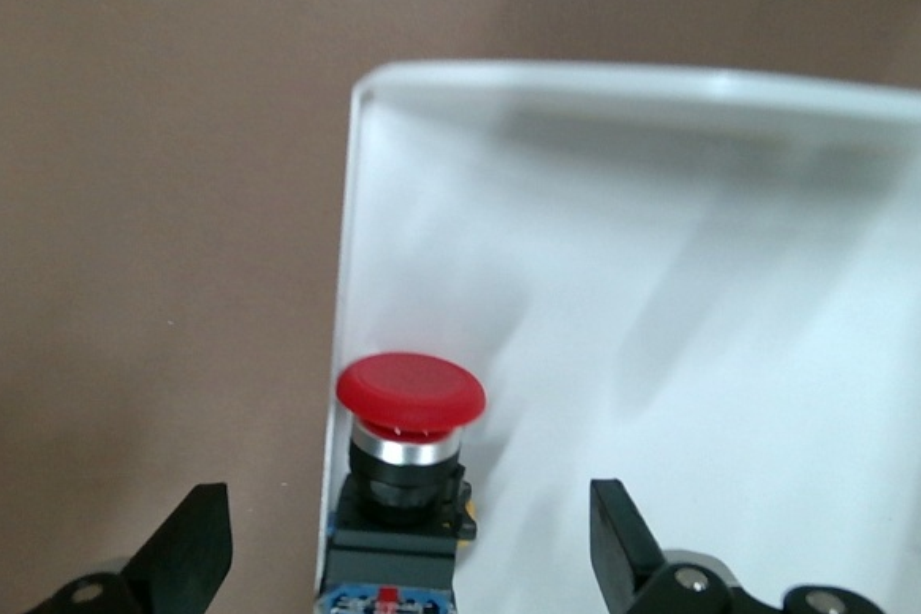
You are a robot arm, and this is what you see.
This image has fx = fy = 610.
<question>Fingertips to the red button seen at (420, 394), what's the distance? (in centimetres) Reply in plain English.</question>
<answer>The Euclidean distance from the gripper fingertips to the red button seen at (420, 394) is 3.1 cm.</answer>
